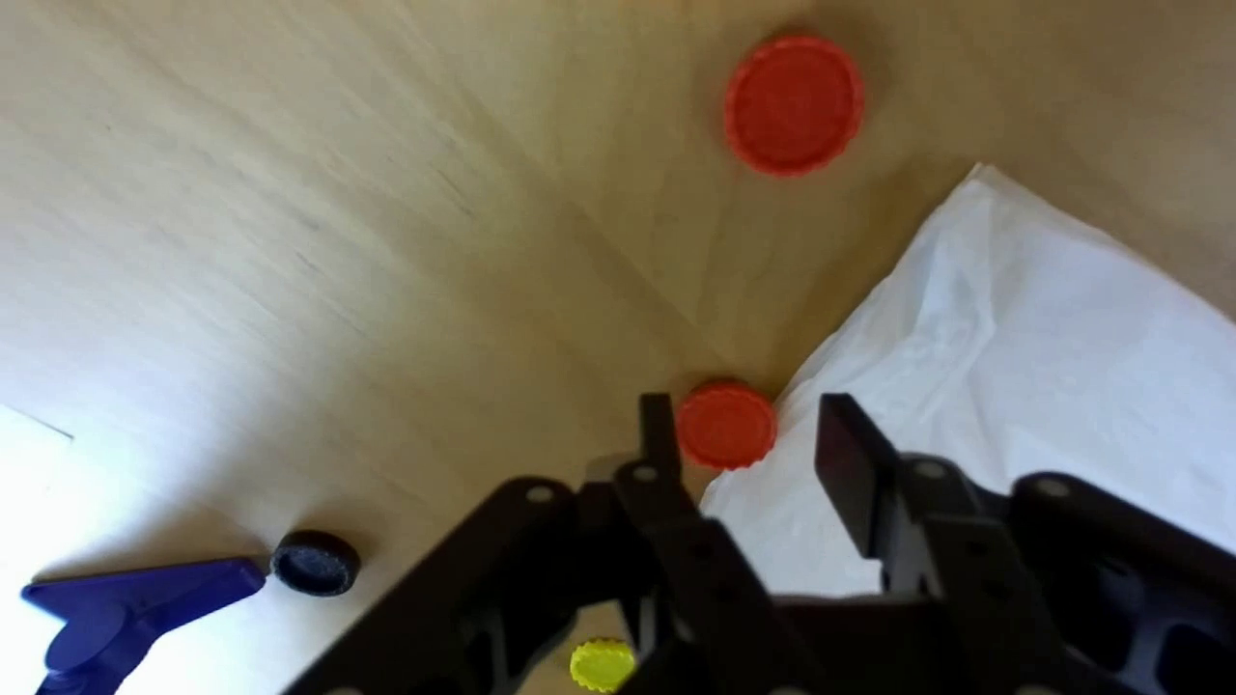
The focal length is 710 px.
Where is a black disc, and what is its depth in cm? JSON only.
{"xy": [316, 563], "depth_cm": 26.9}
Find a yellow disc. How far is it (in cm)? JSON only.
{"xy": [601, 666], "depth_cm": 30.7}
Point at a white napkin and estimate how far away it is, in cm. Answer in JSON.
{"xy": [1053, 358], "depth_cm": 20.9}
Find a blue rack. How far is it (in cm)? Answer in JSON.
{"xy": [146, 594], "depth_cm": 26.5}
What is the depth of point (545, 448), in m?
0.240
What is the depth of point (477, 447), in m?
0.240
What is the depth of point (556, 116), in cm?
17.5
